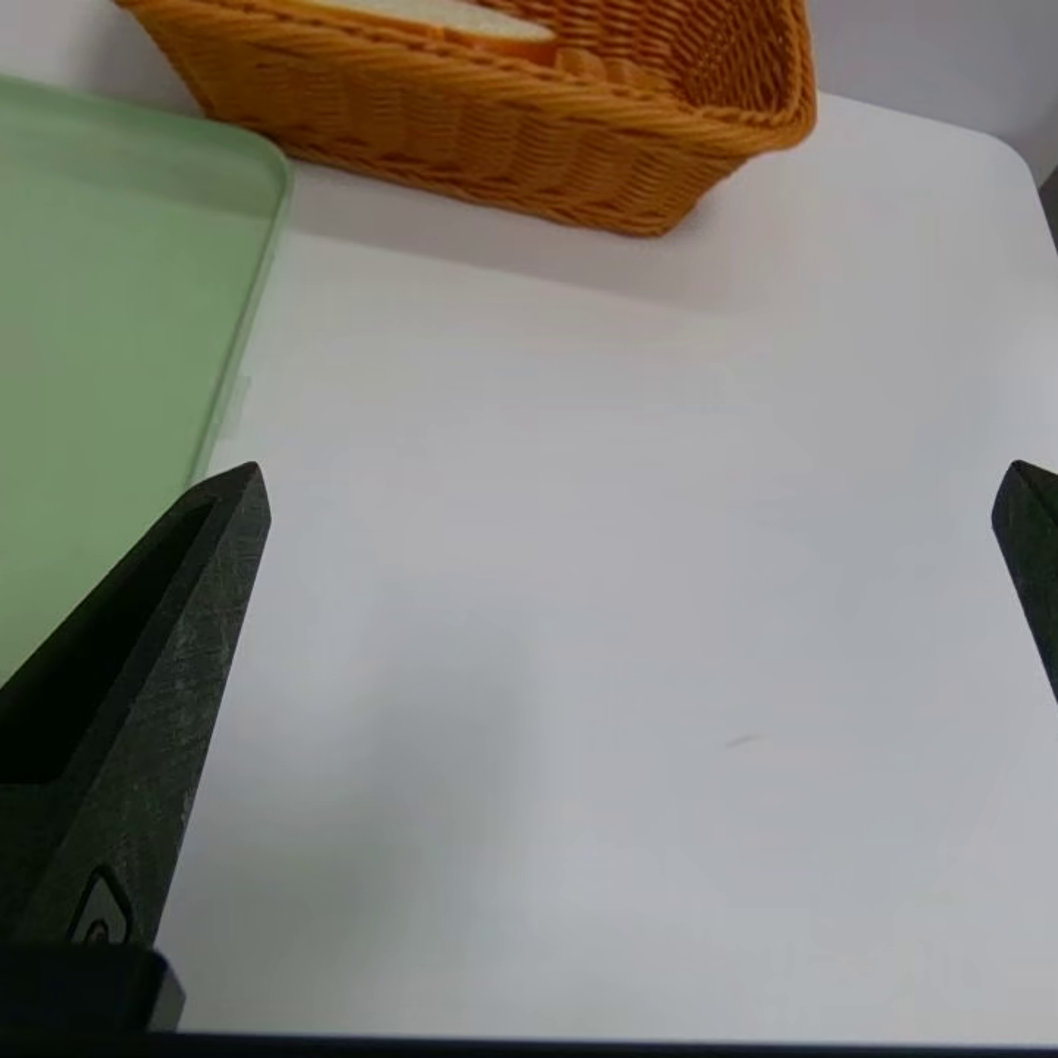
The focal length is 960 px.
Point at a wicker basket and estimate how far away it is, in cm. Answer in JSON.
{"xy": [567, 144], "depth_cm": 39.2}
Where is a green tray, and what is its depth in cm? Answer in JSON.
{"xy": [71, 215], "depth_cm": 38.4}
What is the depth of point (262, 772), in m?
0.288
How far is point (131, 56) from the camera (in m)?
0.443
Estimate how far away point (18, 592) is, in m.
0.300
